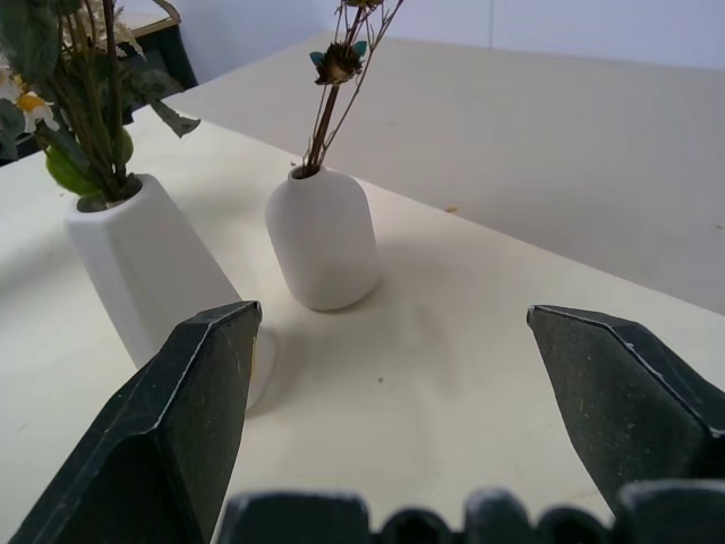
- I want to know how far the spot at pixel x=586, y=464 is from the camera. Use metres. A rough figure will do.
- approximately 0.08 metres
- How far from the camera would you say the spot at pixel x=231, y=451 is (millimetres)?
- approximately 81 millimetres
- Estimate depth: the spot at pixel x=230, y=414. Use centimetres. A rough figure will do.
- approximately 8 centimetres
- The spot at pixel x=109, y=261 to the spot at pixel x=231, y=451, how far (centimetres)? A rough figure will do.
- approximately 16 centimetres
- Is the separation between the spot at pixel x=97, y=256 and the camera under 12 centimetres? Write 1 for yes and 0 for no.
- 0
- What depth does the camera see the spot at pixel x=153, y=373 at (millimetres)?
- approximately 65 millimetres
